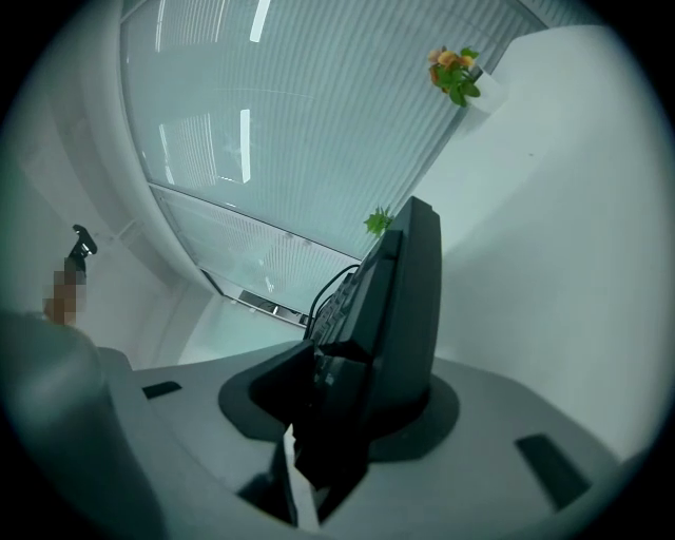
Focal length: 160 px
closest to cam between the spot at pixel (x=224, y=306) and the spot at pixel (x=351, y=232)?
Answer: The spot at pixel (x=351, y=232)
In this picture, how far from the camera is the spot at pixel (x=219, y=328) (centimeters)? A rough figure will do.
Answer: Around 158cm
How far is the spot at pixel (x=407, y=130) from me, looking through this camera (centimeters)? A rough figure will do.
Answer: Around 32cm
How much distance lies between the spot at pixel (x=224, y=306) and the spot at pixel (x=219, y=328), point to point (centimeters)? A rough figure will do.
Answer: Around 28cm
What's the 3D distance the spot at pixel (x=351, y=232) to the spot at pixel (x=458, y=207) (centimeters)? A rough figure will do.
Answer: Around 43cm
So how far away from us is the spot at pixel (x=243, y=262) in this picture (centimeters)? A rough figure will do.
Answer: Around 98cm
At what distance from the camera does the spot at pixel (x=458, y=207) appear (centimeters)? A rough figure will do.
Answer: Around 24cm
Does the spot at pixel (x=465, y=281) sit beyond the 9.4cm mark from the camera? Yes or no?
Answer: Yes
